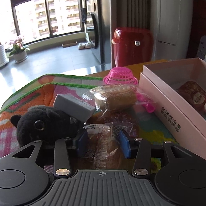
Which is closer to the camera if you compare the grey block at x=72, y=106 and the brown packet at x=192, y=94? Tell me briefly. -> The nearer one is the grey block.
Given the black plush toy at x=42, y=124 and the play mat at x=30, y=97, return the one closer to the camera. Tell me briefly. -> Going with the black plush toy.
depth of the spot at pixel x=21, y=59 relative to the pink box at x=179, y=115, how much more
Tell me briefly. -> Around 186.4 centimetres, I think.
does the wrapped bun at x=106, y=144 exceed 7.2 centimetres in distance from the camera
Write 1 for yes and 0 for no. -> 1
